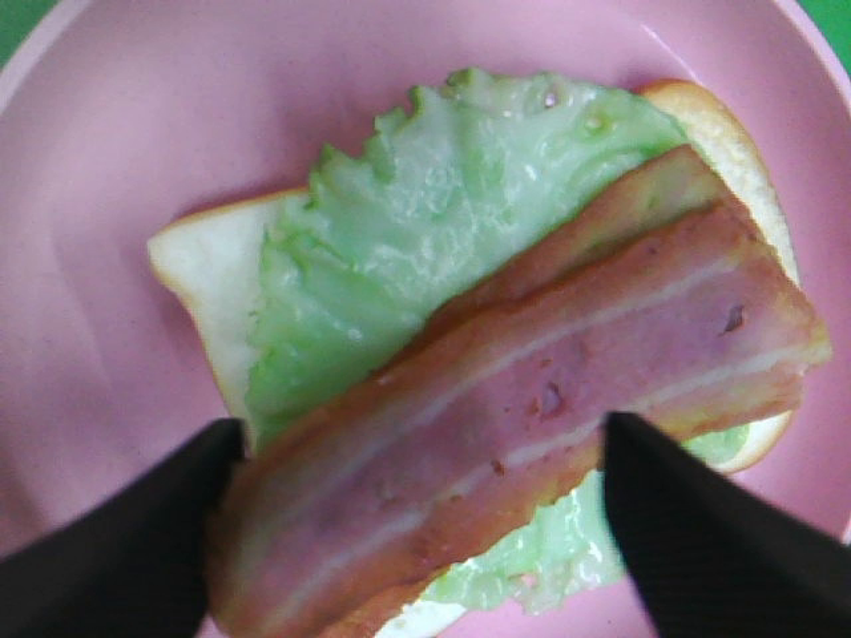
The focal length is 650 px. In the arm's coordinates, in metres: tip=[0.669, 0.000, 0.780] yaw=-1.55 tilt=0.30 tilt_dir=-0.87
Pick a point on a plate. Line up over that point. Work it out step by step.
Plate: pixel (149, 113)
Going straight down, the gripper lands at: (415, 450)
Error right in the image ≈ -0.049 m
Error up in the image ≈ 0.063 m
Image right, in the arm's axes = (cos(yaw), sin(yaw)) = (cos(-1.55), sin(-1.55)) = (0.021, -1.000)
Image up, in the arm's axes = (-sin(yaw), cos(yaw)) = (1.000, 0.021)
Move = error right × image right + error up × image up = -0.049 × (0.021, -1.000) + 0.063 × (1.000, 0.021) = (0.062, 0.050) m
Goal = tip + move = (0.669, 0.000) + (0.062, 0.050) = (0.731, 0.050) m
Distance to move = √(0.062² + 0.050²) = 0.080 m
Already lined up (within 0.02 m)? 0.080 ≥ 0.02, so no
